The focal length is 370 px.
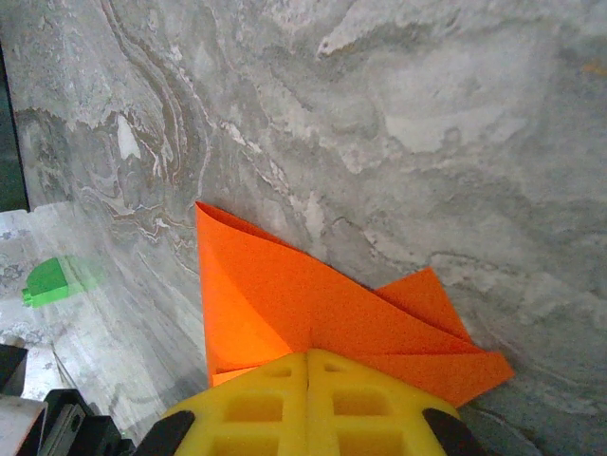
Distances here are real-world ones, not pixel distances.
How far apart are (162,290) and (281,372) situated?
10.0 cm

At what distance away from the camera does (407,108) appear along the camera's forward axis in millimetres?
59

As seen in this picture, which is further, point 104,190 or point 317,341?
point 104,190

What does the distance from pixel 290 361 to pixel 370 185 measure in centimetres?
4.3

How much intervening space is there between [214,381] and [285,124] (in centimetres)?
9.4

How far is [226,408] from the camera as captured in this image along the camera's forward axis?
0.067 metres

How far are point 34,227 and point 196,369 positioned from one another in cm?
36.2

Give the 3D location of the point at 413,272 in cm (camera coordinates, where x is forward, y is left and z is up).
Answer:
(6.6, -1.9, -0.8)

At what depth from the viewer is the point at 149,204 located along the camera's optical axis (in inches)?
5.81

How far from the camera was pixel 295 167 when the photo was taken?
0.081 meters

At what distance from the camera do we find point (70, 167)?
22.6 centimetres

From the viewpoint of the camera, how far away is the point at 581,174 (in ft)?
0.148

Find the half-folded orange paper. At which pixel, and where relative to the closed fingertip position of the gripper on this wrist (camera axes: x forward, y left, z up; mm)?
(285, 295), offset (-2, 6, 19)

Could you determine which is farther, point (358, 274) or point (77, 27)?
point (77, 27)

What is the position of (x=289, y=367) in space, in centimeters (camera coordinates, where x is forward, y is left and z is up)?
(8.1, 0.3, -3.0)

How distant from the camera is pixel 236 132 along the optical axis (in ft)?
0.308

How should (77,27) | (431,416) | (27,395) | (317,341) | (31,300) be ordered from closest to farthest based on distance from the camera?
1. (431,416)
2. (317,341)
3. (77,27)
4. (31,300)
5. (27,395)

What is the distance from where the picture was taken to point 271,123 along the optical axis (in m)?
0.083
